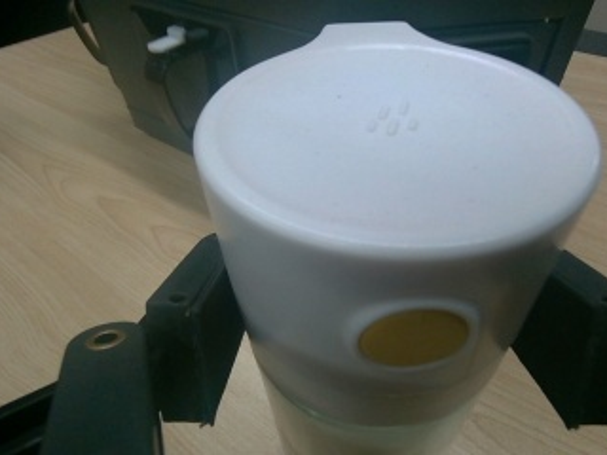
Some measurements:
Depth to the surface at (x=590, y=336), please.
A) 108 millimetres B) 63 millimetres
B

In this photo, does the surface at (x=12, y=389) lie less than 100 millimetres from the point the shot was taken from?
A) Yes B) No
B

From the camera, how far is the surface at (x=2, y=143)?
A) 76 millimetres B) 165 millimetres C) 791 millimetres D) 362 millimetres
D

